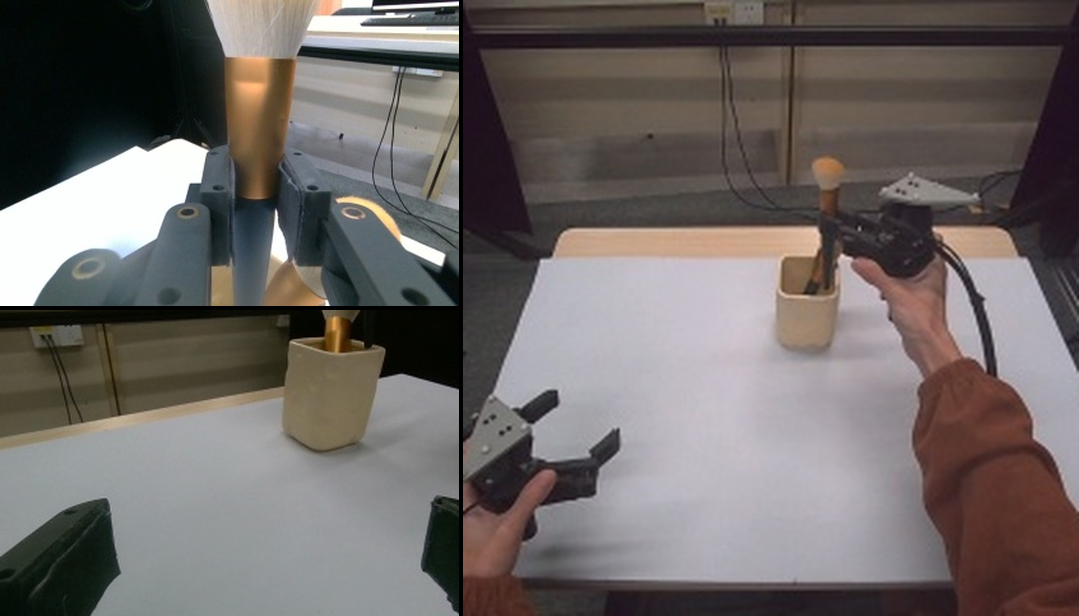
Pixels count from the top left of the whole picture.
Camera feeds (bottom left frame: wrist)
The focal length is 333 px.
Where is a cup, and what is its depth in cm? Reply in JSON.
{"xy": [332, 393], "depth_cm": 33.5}
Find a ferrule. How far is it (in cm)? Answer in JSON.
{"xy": [335, 331], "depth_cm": 36.6}
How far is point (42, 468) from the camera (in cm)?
33.7
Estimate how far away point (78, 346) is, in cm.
129.9
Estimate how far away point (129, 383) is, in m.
1.487
